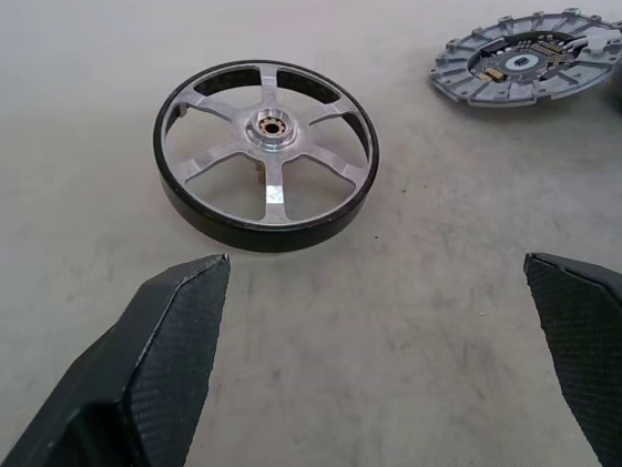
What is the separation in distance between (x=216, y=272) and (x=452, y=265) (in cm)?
8.0

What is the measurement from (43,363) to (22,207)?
0.229 ft

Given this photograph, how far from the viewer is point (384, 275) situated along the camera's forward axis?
0.141m

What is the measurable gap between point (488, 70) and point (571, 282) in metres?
0.154

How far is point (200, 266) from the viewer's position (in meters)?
0.091

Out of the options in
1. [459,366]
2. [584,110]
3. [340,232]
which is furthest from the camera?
[584,110]

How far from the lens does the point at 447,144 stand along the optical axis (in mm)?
185

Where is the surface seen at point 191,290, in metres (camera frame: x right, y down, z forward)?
(-0.022, 0.011, 0.083)

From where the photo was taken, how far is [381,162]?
17.8cm

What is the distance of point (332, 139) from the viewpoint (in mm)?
180

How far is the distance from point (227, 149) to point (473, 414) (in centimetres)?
10.7

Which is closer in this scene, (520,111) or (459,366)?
(459,366)

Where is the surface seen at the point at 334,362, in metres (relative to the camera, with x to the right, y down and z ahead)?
(0.007, 0.036, 0.122)

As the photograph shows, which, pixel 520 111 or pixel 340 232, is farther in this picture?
pixel 520 111

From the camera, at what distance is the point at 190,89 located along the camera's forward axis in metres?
0.159

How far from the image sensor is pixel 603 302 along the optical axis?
0.071 metres

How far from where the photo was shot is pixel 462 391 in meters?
0.115

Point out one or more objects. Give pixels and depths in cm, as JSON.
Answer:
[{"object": "spoked rotor", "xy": [267, 188], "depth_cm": 14.1}]
